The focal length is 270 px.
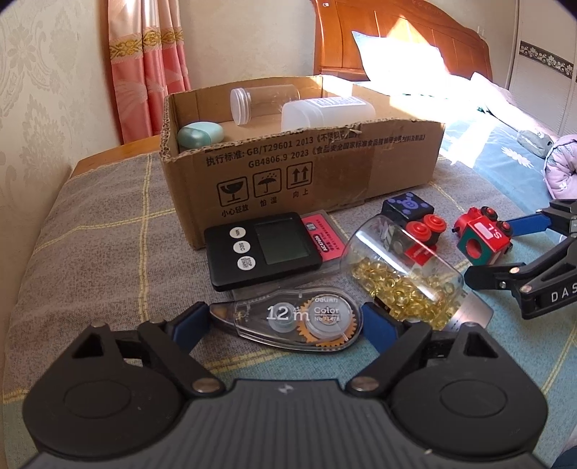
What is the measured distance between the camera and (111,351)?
67mm

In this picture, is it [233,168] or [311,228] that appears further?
[311,228]

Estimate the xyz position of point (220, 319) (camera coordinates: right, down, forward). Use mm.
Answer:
(-36, 42, 141)

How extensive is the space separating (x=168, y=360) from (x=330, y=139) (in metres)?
0.17

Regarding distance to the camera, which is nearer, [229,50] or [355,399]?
[355,399]

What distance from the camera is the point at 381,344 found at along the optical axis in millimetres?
118

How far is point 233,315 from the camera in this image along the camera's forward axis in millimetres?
143

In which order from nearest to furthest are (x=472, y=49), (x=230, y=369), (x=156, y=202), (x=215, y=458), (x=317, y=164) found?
(x=215, y=458) → (x=230, y=369) → (x=317, y=164) → (x=156, y=202) → (x=472, y=49)

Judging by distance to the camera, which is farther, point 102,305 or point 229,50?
point 229,50

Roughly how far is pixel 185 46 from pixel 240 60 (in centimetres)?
29.9

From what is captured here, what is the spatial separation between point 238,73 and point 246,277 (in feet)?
4.54

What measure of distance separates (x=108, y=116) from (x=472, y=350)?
0.84m

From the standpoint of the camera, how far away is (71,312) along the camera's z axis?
141 mm

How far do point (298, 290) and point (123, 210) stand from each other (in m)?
0.19

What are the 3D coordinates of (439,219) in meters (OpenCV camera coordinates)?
(0.119, -0.017, 0.183)

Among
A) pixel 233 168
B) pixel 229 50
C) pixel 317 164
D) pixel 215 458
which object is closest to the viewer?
pixel 215 458

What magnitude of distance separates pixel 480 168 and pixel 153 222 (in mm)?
767

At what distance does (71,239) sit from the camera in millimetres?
192

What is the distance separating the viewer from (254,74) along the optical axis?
122.1cm

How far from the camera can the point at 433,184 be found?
27.5 cm

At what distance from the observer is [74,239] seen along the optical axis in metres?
0.19

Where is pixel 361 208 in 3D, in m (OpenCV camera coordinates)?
(0.069, -0.031, 0.236)

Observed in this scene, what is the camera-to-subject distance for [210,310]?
0.14 meters
